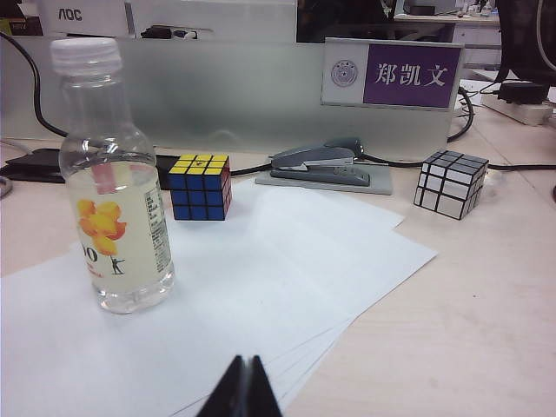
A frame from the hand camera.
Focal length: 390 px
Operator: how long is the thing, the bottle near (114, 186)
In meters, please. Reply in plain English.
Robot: Along its longest axis, the bottle near (114, 186) measures 0.201 meters.
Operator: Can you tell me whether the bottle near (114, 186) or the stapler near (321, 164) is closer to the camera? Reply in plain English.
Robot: Depth-wise, of the bottle near (114, 186) and the stapler near (321, 164), the nearer is the bottle.
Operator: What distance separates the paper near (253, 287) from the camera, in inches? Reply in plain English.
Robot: From the viewpoint of this photo, the paper near (253, 287) is 13.6 inches away.
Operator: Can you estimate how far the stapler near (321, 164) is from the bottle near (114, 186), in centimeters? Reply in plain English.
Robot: The vector from the bottle near (114, 186) to the stapler near (321, 164) has a length of 31.0 centimeters.
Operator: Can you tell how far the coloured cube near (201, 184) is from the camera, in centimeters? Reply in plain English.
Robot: Measured from the camera, the coloured cube near (201, 184) is 42.4 centimeters away.
